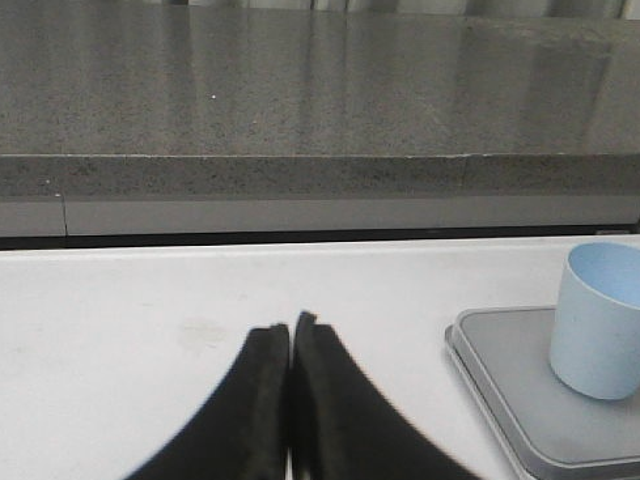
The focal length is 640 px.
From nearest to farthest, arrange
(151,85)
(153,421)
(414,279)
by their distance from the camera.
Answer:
(153,421)
(414,279)
(151,85)

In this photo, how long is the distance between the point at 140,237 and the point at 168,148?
0.09 metres

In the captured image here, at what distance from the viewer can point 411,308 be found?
0.56m

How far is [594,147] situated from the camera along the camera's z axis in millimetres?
648

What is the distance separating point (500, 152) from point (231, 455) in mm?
584

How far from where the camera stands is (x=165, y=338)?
49.8cm

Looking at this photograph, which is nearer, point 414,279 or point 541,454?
point 541,454

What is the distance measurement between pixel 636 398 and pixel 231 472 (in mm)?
424

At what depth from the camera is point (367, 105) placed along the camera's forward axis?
703 millimetres

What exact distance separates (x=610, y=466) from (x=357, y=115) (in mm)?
409

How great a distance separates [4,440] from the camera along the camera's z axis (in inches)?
15.87

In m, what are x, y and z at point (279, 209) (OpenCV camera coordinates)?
(-0.039, -0.029, 0.609)

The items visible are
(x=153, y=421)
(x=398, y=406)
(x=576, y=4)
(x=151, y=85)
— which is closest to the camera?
(x=153, y=421)

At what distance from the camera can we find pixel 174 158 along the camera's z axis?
0.56 metres

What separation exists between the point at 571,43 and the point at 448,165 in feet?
1.79

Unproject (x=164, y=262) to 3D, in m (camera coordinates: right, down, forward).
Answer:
(-0.143, 0.020, 0.583)

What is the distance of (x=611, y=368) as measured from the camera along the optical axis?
40.5 cm

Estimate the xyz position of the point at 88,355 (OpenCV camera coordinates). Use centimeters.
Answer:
(-17.2, 8.5, 47.3)

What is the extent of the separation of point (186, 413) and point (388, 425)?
0.38 meters

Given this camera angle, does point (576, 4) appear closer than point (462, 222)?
No

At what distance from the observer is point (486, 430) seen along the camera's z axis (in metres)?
0.45

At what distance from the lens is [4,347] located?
0.47 meters
